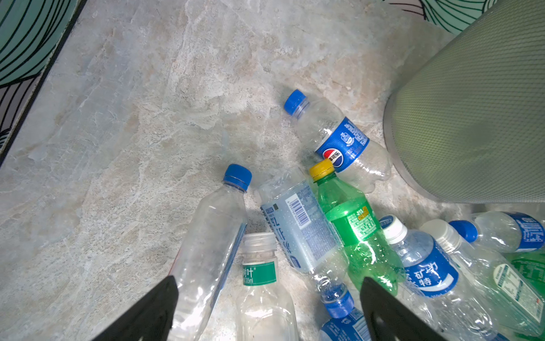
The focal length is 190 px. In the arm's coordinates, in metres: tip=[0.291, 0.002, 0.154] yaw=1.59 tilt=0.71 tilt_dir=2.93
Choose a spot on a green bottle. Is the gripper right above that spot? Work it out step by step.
Green bottle: at (375, 262)
Going straight down, the gripper lands at: (245, 251)
Offset right in the picture: about 0.142 m
Offset up in the picture: about -0.013 m
Picture right, in the arm's axes = (cos(yaw), sin(yaw)) = (cos(1.59), sin(1.59)) = (-0.019, 1.000)
Picture up, in the arm's axes = (-sin(yaw), cos(yaw)) = (-1.000, -0.019)
Move = offset right * picture right + offset up * picture up = 0.142 * (-0.019, 1.000) + (-0.013) * (-1.000, -0.019) = (0.010, 0.142) m
Target = tip + move = (0.291, 0.002) + (0.010, 0.142) = (0.301, 0.144) m
Length of the move = sqrt(0.010^2 + 0.142^2) = 0.142 m
Lined up (within 0.02 m)? 0.142 >= 0.02, so no
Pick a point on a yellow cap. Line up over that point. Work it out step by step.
Yellow cap: at (322, 168)
Going straight down, the gripper lands at: (245, 251)
Offset right in the picture: about 0.091 m
Offset up in the picture: about 0.087 m
Picture right, in the arm's axes = (cos(yaw), sin(yaw)) = (cos(1.59), sin(1.59)) = (-0.019, 1.000)
Picture up, in the arm's axes = (-sin(yaw), cos(yaw)) = (-1.000, -0.019)
Move = offset right * picture right + offset up * picture up = 0.091 * (-0.019, 1.000) + 0.087 * (-1.000, -0.019) = (-0.089, 0.089) m
Target = tip + move = (0.291, 0.002) + (-0.089, 0.089) = (0.202, 0.091) m
Length of the move = sqrt((-0.089)^2 + 0.089^2) = 0.126 m
Lined up already (within 0.02 m)? 0.126 >= 0.02, so no
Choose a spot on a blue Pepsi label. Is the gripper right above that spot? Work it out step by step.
Blue Pepsi label: at (343, 147)
Going straight down, the gripper lands at: (245, 251)
Offset right in the picture: about 0.115 m
Offset up in the picture: about 0.111 m
Picture right, in the arm's axes = (cos(yaw), sin(yaw)) = (cos(1.59), sin(1.59)) = (-0.019, 1.000)
Picture up, in the arm's axes = (-sin(yaw), cos(yaw)) = (-1.000, -0.019)
Move = offset right * picture right + offset up * picture up = 0.115 * (-0.019, 1.000) + 0.111 * (-1.000, -0.019) = (-0.113, 0.113) m
Target = tip + move = (0.291, 0.002) + (-0.113, 0.113) = (0.178, 0.115) m
Length of the move = sqrt((-0.113)^2 + 0.113^2) = 0.160 m
Lined up (within 0.02 m)? 0.160 >= 0.02, so no
